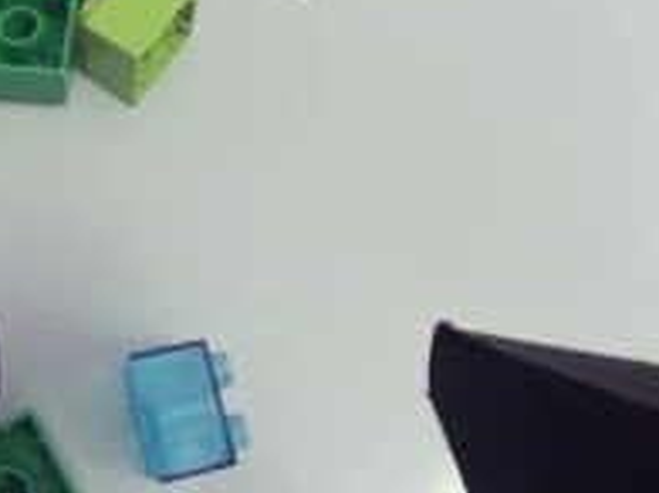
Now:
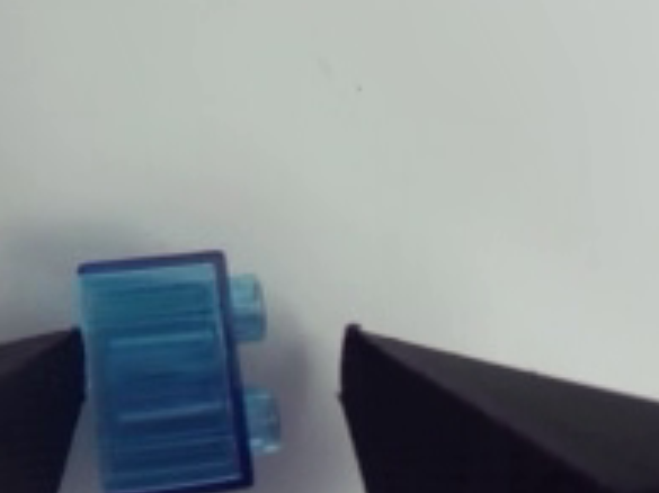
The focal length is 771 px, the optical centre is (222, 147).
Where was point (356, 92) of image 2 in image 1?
[273, 231]
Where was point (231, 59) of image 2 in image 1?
[193, 218]
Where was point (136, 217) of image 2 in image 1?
[146, 323]
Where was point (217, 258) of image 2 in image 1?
[203, 343]
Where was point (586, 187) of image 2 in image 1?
[431, 271]
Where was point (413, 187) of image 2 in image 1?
[315, 286]
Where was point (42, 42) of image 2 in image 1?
[72, 219]
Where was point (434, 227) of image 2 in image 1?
[330, 309]
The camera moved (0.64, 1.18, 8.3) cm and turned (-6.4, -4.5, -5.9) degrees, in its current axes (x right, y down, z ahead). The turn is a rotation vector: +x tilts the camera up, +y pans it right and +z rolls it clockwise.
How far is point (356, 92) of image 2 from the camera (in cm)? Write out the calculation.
Match in image 1: (273, 231)
Lens distortion: small
With the camera's turn undone = (273, 231) rotated by (6.4, 4.5, 5.9) degrees = (329, 153)
Disparity in y = 153 − 92 = 61 px
Pixels from centre = 153 − 147 = 6 px
Depth = (focal length × move down − pixels from centre × move ahead) ÷ disparity = (771 × 1.18 − 6 × 8.3) ÷ 61 = (909.78 − 49.8) ÷ 61 = 859.98 ÷ 61 = 14.1 cm
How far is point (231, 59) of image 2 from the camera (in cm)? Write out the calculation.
Match in image 1: (193, 218)
Lens distortion: small
With the camera's turn undone = (193, 218) rotated by (6.4, 4.5, 5.9) degrees = (251, 132)
Disparity in y = 132 − 59 = 73 px
Pixels from centre = 132 − 147 = -15 px
Depth = (focal length × move down − pixels from centre × move ahead) ÷ disparity = (771 × 1.18 − (-15) × 8.3) ÷ 73 = (909.78 − (-124.5)) ÷ 73 = 1034.28 ÷ 73 = 14.2 cm
